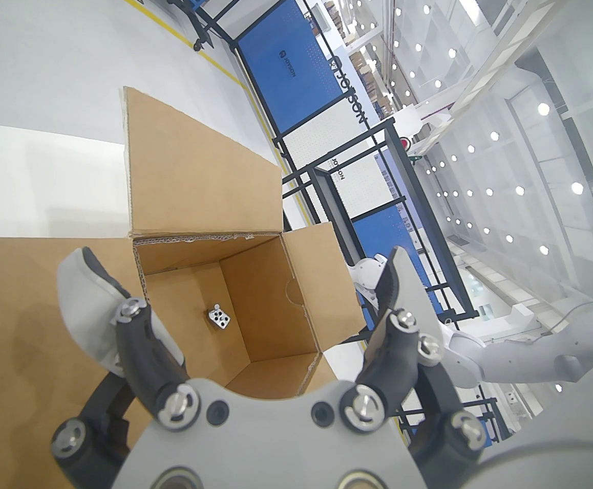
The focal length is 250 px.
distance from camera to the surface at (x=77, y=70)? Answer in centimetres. Maybe 98.8 cm.
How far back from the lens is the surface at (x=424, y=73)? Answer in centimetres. That's 484.3 cm.
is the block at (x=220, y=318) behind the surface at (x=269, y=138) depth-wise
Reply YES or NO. NO
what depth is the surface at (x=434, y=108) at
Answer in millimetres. Approximately 4422 mm.
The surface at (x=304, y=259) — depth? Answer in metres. Depth: 0.472 m.
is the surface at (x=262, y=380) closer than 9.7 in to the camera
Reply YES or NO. NO
